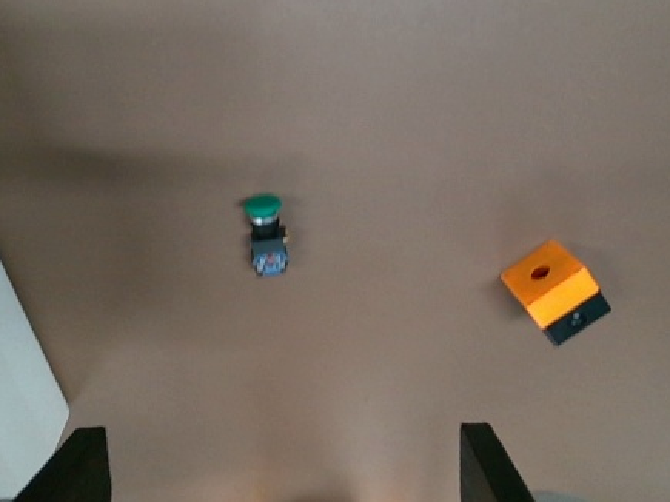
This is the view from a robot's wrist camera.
which one closer to camera, the point at <28, 467> or the point at <570, 384>?
the point at <28, 467>
Give me the depth of the point at <455, 305>. Roughly is fine.
around 69 centimeters
how far is it the point at <570, 384> to the point at <505, 491>
Roughly is fine.
around 70 centimeters
